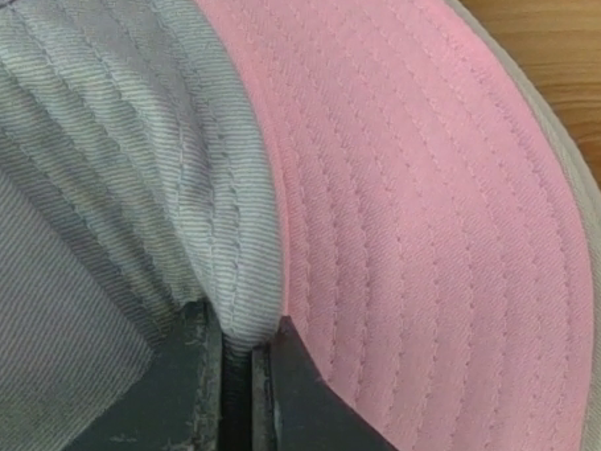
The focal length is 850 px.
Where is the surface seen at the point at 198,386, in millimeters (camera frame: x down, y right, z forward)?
(20, -13, 105)

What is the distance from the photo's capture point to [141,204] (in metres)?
0.137

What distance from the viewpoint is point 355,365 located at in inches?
5.91

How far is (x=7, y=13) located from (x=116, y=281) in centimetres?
4.6

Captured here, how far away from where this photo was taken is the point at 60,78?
13.4 centimetres

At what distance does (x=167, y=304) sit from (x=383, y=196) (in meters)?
0.046

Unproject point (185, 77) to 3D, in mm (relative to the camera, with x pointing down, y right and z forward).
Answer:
(-24, -19, 137)

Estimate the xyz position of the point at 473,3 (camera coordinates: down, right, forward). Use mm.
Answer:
(-83, 64, 323)

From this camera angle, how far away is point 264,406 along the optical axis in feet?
0.332

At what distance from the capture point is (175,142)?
0.430 feet

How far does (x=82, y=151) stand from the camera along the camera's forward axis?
136 millimetres

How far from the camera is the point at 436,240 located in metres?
0.158

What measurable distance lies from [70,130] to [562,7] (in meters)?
0.221

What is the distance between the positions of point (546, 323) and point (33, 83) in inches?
3.83

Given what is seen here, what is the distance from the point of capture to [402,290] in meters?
0.155

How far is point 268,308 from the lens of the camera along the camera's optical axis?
125 mm
